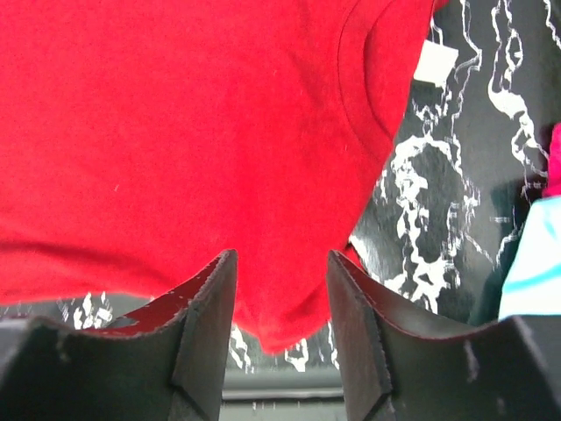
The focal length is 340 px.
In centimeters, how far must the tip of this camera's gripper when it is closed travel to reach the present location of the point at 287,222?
16.0

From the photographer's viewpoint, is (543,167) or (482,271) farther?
(482,271)

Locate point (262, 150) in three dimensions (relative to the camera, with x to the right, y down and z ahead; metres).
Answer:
(-0.019, -0.055, 0.297)

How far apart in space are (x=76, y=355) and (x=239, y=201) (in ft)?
0.899

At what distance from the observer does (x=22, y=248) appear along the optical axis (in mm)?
354

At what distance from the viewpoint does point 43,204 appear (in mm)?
339

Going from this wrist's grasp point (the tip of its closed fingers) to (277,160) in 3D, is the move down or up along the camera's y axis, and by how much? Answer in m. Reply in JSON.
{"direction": "up", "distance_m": 0.066}

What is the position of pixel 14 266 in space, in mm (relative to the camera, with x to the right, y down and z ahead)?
(-287, 55, 361)

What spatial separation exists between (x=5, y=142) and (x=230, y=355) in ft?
1.013

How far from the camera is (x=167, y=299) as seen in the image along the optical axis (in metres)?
0.092

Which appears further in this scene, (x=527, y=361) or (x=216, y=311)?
(x=216, y=311)

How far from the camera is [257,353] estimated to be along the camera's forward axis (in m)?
0.356

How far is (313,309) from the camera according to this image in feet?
0.932

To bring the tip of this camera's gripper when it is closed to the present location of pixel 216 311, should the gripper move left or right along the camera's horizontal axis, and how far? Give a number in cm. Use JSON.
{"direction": "left", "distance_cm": 1.8}

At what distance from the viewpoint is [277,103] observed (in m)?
0.286

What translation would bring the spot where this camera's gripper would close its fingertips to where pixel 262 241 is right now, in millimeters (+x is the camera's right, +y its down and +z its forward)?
(-18, 5, 161)

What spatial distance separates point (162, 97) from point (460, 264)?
30.1cm

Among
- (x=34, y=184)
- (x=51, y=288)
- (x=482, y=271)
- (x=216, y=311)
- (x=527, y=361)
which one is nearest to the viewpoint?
(x=527, y=361)

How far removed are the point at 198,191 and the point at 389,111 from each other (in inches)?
7.02

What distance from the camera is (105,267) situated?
0.344 metres

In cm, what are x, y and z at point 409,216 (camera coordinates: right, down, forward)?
(11.0, 0.2, 29.9)

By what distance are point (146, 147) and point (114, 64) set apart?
7.6 cm

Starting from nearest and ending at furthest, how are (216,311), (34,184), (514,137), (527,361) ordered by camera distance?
(527,361) < (216,311) < (514,137) < (34,184)

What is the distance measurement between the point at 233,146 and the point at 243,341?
7.82 inches

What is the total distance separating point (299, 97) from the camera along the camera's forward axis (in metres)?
0.282

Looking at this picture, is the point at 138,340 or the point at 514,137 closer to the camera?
the point at 138,340

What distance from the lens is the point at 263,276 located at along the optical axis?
303mm
